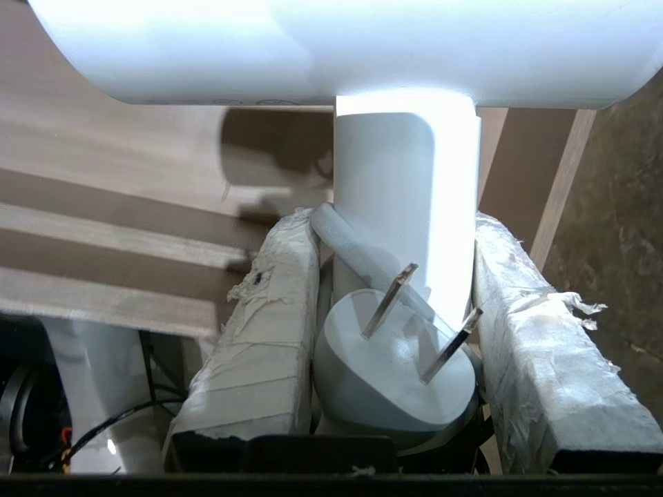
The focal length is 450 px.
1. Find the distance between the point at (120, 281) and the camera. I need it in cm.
29.5
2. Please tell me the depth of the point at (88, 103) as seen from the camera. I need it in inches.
15.8
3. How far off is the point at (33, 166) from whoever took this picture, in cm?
41.0
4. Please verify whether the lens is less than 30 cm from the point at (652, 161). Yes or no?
no
